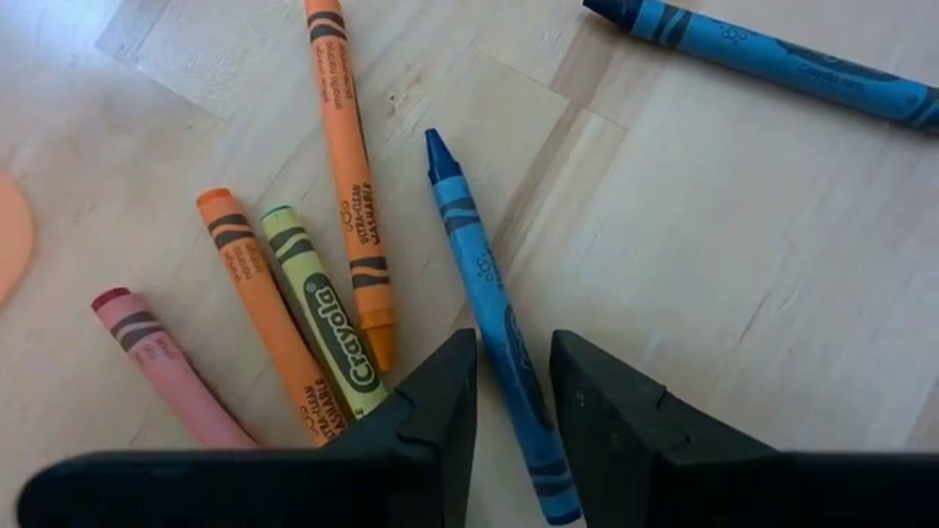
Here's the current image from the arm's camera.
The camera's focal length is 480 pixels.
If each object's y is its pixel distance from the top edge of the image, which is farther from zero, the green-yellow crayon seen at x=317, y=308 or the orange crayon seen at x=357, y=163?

The green-yellow crayon.

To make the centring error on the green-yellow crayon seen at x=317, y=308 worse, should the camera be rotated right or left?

Right.

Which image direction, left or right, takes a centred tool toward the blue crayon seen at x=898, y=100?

Right.

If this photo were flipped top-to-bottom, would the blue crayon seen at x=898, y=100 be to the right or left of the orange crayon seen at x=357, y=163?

Right.

